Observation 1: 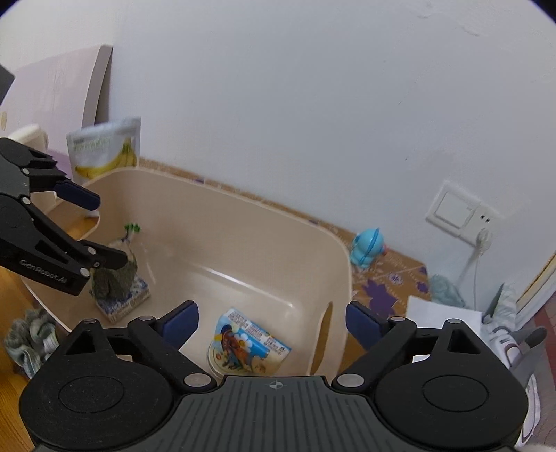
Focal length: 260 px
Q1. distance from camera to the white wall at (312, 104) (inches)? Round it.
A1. The depth is 16 inches.

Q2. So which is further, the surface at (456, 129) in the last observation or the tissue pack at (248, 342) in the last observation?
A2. The farther one is the surface at (456, 129) in the last observation.

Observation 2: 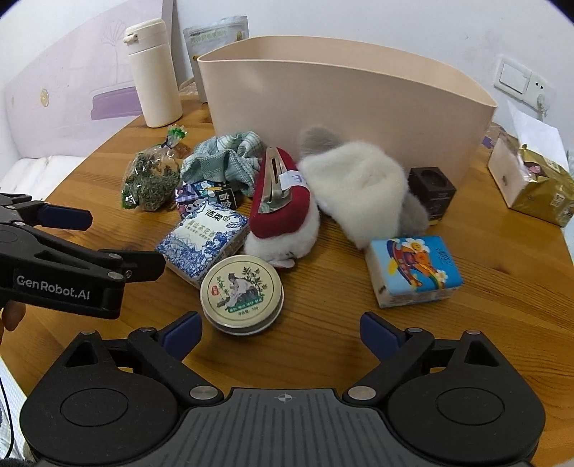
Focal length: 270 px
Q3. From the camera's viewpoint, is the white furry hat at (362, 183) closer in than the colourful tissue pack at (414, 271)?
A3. no

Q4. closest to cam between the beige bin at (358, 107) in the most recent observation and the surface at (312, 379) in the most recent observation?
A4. Pretty sure it's the surface at (312, 379) in the most recent observation.

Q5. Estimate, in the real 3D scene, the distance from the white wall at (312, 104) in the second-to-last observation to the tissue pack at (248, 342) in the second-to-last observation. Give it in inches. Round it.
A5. I'd say 15 inches.

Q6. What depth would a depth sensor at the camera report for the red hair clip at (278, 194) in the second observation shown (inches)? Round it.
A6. Somewhere near 8 inches.

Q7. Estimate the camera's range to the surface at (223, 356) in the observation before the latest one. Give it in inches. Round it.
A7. Maybe 9 inches.

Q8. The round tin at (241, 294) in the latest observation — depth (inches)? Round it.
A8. It's 6 inches away.

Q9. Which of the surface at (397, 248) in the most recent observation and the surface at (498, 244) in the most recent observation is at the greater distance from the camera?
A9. The surface at (498, 244) in the most recent observation is deeper.

